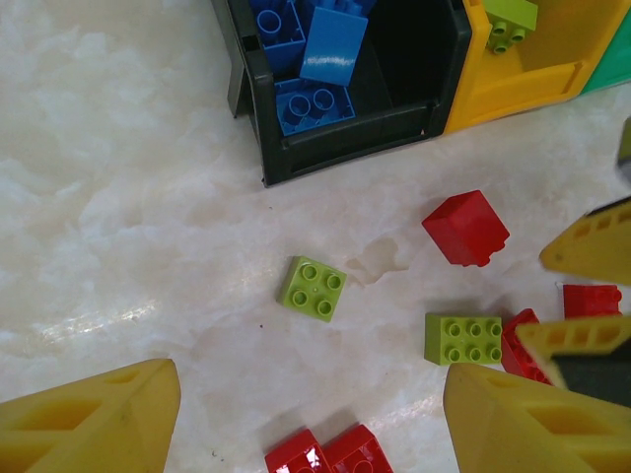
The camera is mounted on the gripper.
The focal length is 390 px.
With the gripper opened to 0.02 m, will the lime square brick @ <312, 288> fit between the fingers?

no

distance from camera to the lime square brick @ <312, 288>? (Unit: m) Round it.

0.23 m

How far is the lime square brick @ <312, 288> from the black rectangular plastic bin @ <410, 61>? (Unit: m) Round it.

0.15 m

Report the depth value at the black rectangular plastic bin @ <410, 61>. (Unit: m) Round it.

0.24 m

